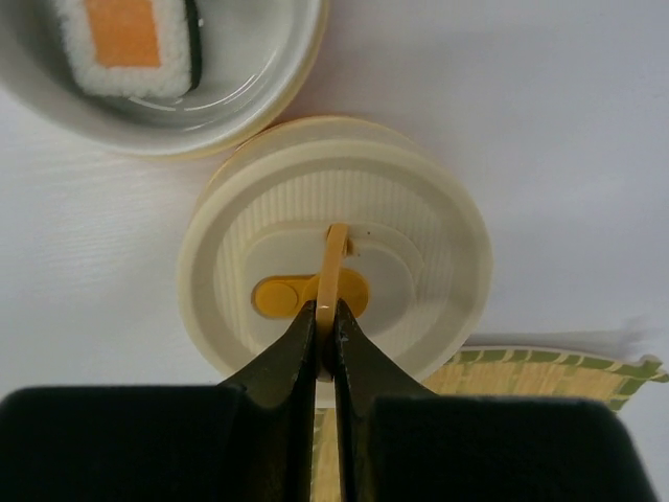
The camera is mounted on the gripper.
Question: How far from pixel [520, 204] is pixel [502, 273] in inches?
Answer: 1.6 inches

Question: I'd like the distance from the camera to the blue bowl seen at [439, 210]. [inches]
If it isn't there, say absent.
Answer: absent

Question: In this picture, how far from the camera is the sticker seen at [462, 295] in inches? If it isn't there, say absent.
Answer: absent

